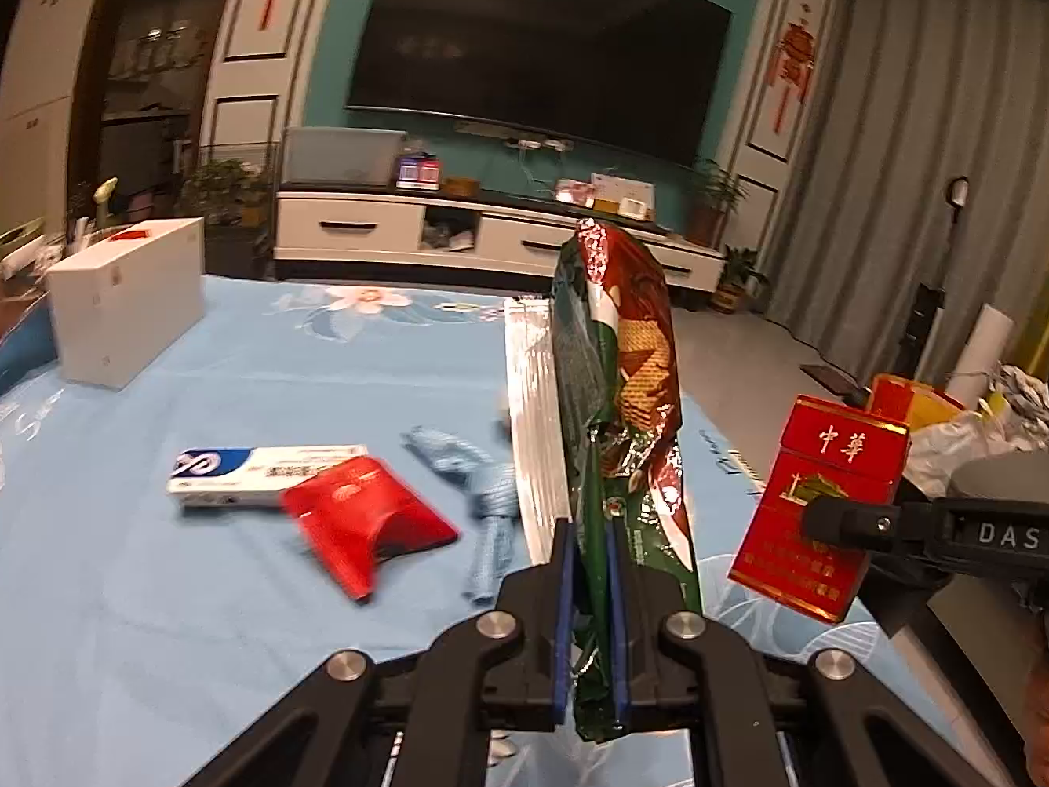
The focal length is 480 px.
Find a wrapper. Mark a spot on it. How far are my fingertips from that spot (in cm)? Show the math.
Where the fingertips would meet: pixel (584, 538), depth ≈ 13.1 cm
Wrapper: pixel (612, 309), depth ≈ 12.5 cm
Forward = object depth - fingertip depth = 12.5 - 13.1 = -0.6 cm
Right of the fingertips ≈ 0.7 cm
Down from the fingertips ≈ -6.2 cm
Distance = √(forward² + right² + down²) = √((-0.6)² + 0.7² + (-6.2)²) = 6.3 cm
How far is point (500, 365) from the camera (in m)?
0.49
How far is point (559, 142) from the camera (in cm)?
196.8
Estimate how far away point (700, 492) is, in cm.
38.2
